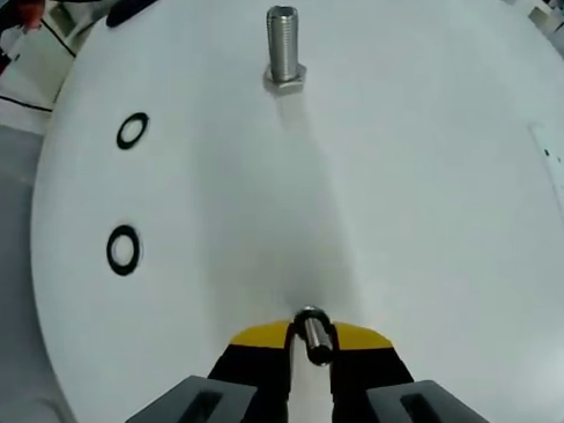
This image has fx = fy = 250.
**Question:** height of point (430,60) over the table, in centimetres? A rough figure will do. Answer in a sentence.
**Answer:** Measured up from the table, point (430,60) is at 0 centimetres.

